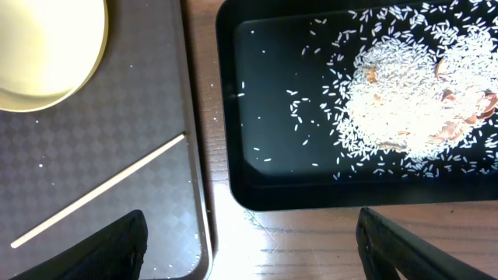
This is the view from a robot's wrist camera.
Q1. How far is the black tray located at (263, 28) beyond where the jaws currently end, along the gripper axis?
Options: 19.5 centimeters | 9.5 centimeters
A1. 19.5 centimeters

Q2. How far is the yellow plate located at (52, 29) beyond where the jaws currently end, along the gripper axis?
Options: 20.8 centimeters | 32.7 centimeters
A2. 20.8 centimeters

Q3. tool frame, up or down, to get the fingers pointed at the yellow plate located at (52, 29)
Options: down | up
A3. up

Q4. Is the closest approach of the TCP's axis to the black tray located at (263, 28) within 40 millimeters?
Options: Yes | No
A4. No

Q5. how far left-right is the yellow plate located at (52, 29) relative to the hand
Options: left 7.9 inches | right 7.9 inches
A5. left 7.9 inches

